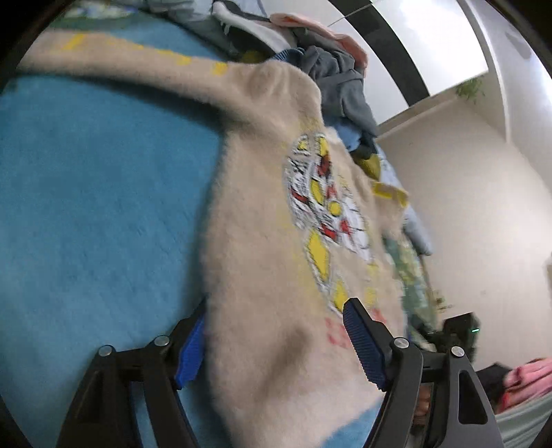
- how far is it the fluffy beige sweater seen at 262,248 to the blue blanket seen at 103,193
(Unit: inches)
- Straight line: 4 inches.
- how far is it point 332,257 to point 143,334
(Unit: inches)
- Straight line: 7 inches.
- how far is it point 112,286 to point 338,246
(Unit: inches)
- Straight line: 8 inches.
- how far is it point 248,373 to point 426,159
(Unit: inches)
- Straight line: 129 inches.
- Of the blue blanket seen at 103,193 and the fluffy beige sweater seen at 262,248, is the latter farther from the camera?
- yes
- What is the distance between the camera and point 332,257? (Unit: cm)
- Close to 21 centimetres.
